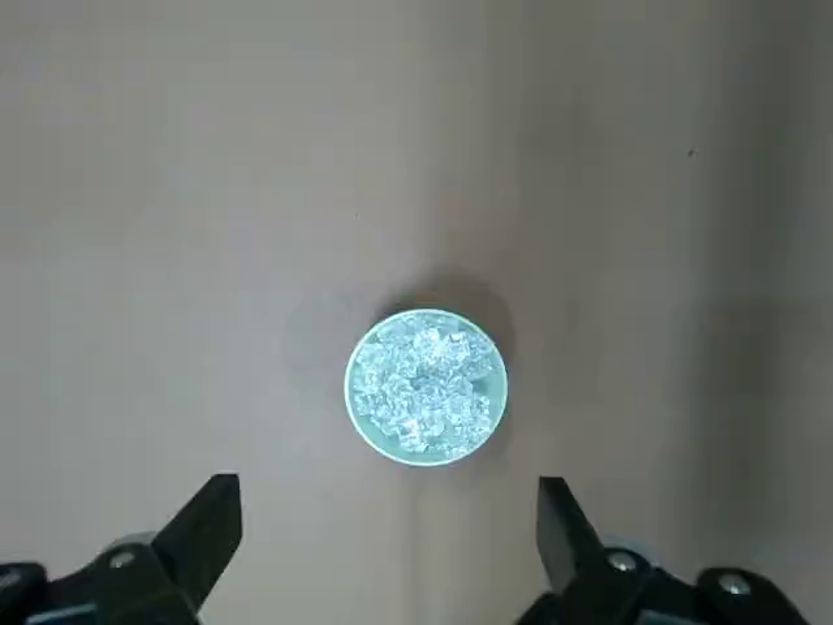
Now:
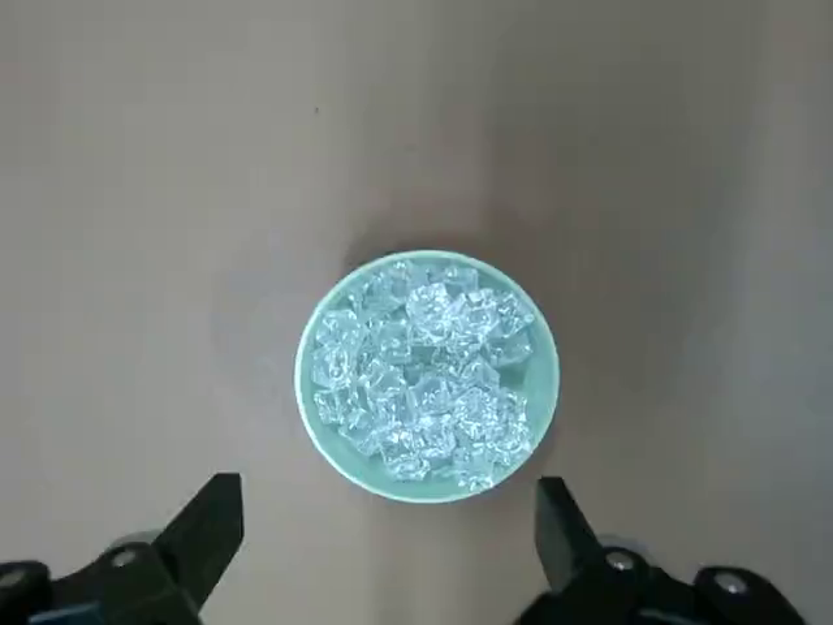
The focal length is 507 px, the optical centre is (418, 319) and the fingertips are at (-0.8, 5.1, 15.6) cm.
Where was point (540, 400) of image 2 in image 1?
[496, 401]
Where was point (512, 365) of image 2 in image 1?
[479, 378]
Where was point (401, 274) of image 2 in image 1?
[411, 322]
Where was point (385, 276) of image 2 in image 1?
[401, 323]
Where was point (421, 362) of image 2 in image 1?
[422, 376]
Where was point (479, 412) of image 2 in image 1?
[459, 408]
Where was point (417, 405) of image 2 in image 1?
[420, 403]
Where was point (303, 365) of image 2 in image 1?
[349, 377]
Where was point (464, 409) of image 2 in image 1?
[449, 406]
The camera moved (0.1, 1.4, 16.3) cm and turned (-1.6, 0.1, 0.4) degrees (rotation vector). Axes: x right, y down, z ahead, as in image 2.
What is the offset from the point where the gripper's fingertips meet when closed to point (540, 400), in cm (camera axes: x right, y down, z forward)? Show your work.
Same point in image 1: (496, 401)
Lens distortion: small
With the camera's turn undone = (496, 401) rotated by (1.6, -0.1, -0.4) degrees = (495, 386)
Disparity in x = 495 - 540 = -45 px
Pixels from centre = 495 - 418 = 77 px
Depth = (focal length × move right - pixels from centre × move ahead) / disparity = (507 × 0.1 - 77 × 16.3) / (-45) = (50.7 - 1255.1) / (-45) = -1204.4 / (-45) = 26.8 cm
Right of the camera = (x - centre x) × depth / focal length = (540 - 418) × 26.8 / 507 = 6.4 cm
Down from the camera = (y - centre y) × depth / focal length = (400 - 319) × 26.8 / 507 = 4.3 cm
From the fingertips = (right, down, depth) - fingertips = (6.4, 4.3, 26.8) - (-0.8, 5.1, 15.6) = (7.2, -0.8, 11.2) cm
Between the fingers? no
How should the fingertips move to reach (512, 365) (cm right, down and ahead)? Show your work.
Same point in image 1: (479, 378)
Lens distortion: small
With the camera's turn undone = (479, 378) rotated by (1.6, -0.1, -0.4) degrees = (478, 363)
Disparity in x = 478 - 512 = -34 px
Pixels from centre = 478 - 418 = 60 px
Depth = (focal length × move right - pixels from centre × move ahead) / disparity = (507 × 0.1 - 60 × 16.3) / (-34) = (50.7 - 978) / (-34) = -927.3 / (-34) = 27.3 cm
Right of the camera = (x - centre x) × depth / focal length = (512 - 418) × 27.3 / 507 = 5.1 cm
Down from the camera = (y - centre y) × depth / focal length = (365 - 319) × 27.3 / 507 = 2.5 cm
From the fingertips = (right, down, depth) - fingertips = (5.1, 2.5, 27.3) - (-0.8, 5.1, 15.6) = (5.9, -2.6, 11.7) cm
Between the fingers? no
